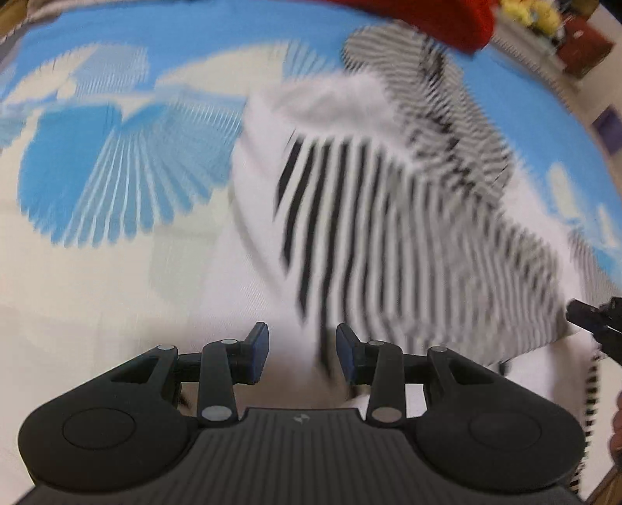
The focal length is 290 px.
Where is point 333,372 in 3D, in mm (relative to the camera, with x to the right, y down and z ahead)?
(19, 74, 181)

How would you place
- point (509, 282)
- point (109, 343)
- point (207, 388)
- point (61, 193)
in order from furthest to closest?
point (509, 282)
point (61, 193)
point (109, 343)
point (207, 388)

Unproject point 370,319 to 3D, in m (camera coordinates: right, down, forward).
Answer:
(0.047, 0.042, 0.201)

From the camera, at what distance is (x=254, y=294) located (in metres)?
0.189

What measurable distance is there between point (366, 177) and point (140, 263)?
195 millimetres

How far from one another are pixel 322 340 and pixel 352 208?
0.107 m

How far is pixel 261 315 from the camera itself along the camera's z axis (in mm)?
185

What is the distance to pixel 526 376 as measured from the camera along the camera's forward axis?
8.40 inches

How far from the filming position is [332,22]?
0.372 meters

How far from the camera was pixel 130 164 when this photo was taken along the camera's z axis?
0.197 meters

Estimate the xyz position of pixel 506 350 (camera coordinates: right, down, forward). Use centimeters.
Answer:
(19.4, 8.7, 21.8)

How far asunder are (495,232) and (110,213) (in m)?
0.368

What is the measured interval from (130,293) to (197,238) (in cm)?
6.1

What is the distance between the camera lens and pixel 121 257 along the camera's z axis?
0.174m

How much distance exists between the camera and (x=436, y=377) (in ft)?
0.252

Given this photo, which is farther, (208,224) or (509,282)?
(509,282)

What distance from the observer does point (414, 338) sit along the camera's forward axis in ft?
0.664

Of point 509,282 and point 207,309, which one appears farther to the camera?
point 509,282

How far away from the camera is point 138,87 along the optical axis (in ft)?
0.746

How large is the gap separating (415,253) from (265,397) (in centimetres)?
16.2

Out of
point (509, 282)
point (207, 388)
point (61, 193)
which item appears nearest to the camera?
point (207, 388)

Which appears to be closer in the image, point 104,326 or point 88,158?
point 104,326

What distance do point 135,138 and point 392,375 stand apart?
0.257m
